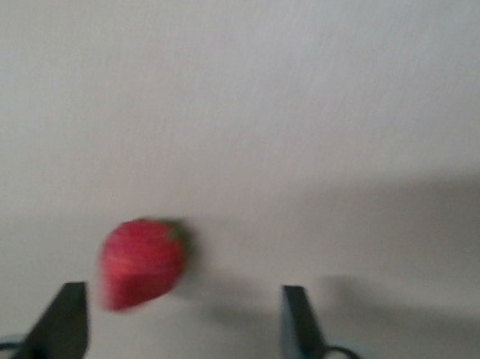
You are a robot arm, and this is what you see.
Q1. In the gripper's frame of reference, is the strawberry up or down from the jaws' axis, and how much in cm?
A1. 1 cm up

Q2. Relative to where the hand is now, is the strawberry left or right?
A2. left

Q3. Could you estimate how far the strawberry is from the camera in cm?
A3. around 18 cm

